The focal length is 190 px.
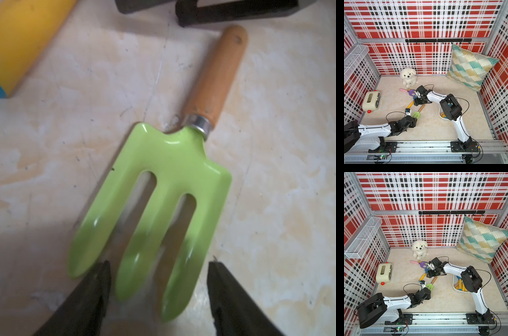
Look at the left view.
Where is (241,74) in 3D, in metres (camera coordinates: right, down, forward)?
(0.063, -0.076, 0.167)

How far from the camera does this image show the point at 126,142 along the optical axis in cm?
11.5

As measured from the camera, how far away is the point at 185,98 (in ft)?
0.462

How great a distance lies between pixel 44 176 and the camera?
0.318ft

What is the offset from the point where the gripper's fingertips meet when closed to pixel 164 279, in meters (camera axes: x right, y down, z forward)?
(0.003, 0.010, 0.013)

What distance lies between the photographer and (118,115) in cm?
11.9

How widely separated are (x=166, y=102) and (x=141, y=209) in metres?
0.072

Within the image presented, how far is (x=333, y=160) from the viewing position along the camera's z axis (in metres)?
0.186

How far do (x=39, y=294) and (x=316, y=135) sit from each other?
0.238m

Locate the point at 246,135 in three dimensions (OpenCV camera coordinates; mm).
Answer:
(62, -24, 154)

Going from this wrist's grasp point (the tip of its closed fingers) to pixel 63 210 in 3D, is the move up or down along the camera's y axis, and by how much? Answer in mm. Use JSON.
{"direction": "up", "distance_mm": 28}

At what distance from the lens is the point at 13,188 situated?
91 mm

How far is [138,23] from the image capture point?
13.9 centimetres

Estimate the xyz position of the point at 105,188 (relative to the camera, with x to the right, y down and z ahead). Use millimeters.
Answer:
(-36, 11, 106)

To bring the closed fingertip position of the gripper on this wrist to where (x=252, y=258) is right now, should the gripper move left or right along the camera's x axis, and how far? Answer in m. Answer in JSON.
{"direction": "right", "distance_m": 0.062}

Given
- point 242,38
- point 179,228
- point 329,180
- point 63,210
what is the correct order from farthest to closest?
point 329,180 → point 242,38 → point 179,228 → point 63,210

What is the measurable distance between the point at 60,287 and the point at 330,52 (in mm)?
328

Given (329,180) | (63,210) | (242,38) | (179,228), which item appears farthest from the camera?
(329,180)

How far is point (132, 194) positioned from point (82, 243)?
3.6 centimetres

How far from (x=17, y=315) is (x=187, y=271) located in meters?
0.085

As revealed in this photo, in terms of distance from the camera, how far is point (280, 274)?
0.138 m

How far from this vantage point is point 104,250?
0.329 feet

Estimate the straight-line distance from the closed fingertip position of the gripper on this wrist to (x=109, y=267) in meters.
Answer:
0.026

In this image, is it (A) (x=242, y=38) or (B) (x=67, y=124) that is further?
(A) (x=242, y=38)

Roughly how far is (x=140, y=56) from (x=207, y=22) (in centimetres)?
6.2

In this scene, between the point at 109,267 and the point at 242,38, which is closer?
the point at 109,267
